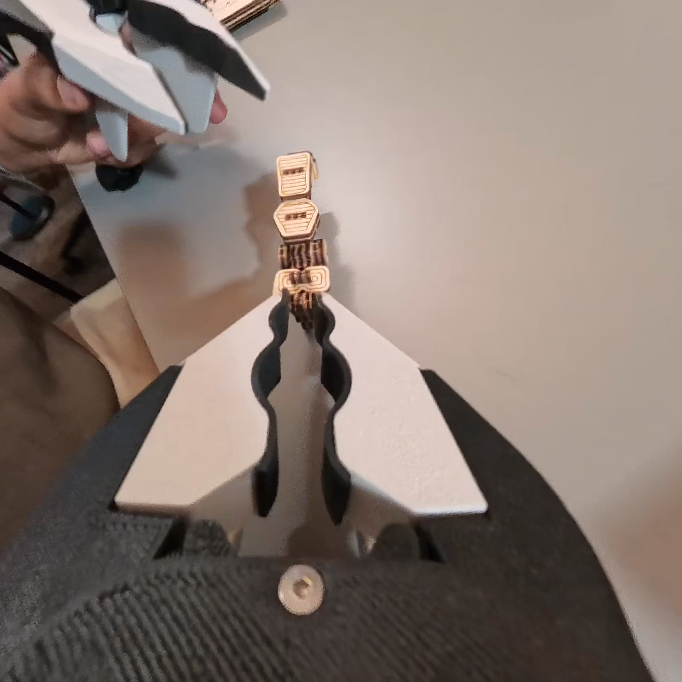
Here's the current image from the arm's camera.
| the spot at column 355, row 289 depth from viewpoint | 182 millimeters. |
| measured depth of the spot at column 676, row 321 | 144 millimeters. |
| far object the spot at column 636, row 510 vs the spot at column 312, row 412 | The spot at column 312, row 412. |
| the spot at column 141, row 94 camera range | 143 millimeters. |
| estimated depth of the spot at column 408, row 315 | 170 millimeters. |
| the spot at column 333, row 6 range from camera | 278 millimeters. |
| distance from the spot at column 676, row 321 to the spot at column 141, row 94 | 218 millimeters. |
